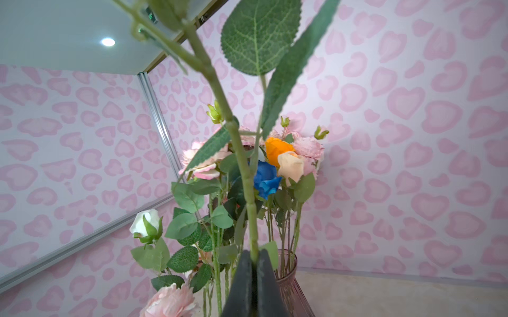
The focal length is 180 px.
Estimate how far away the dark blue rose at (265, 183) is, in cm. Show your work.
Real span ≈ 4.4 cm
Edge pixels: (262, 196), (271, 165)
Span in pixels = √((271 − 262)² + (196 − 165)²) = 32 px
Distance = focal length × real span ÷ span in pixels = 180 × 4.4 ÷ 32 = 24.8 cm
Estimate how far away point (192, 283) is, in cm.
26.9
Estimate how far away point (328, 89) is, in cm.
52.3
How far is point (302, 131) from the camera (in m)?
0.586
